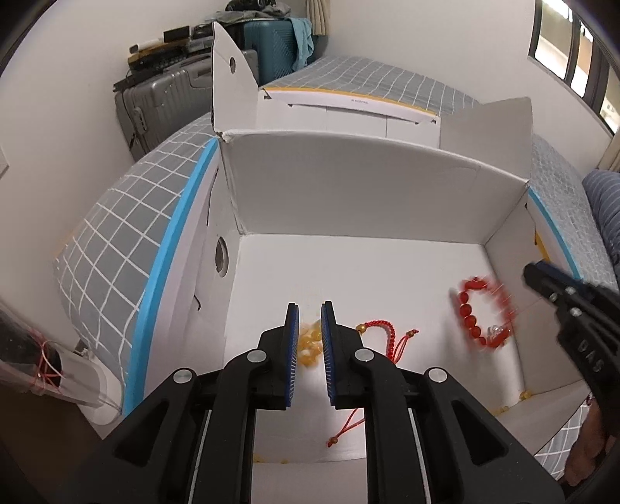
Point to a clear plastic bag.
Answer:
[47,368]

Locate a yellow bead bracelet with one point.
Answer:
(310, 343)

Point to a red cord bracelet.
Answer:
(382, 333)

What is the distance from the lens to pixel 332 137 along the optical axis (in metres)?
0.165

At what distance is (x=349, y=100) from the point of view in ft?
1.128

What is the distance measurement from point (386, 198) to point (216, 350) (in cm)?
20.0

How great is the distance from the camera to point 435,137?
1.212 feet

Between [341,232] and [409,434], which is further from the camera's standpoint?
[341,232]

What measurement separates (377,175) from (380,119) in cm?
24.7

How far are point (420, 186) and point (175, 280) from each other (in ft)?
0.689

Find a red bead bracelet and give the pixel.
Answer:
(483,314)

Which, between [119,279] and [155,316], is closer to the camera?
[155,316]

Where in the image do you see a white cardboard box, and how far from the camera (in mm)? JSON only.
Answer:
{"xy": [349, 186], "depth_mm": 203}

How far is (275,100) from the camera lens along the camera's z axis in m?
0.339

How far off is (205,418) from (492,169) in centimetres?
28.4

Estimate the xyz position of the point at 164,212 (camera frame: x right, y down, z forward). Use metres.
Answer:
(-0.180, -0.053, 0.259)

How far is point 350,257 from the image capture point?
0.801 ft

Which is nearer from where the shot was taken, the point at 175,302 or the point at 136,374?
the point at 136,374

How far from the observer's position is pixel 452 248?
0.262 meters

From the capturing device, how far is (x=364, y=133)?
0.367 metres

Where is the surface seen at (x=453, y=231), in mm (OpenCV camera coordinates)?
(177, -28, 251)

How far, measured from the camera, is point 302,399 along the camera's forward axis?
16.3 cm
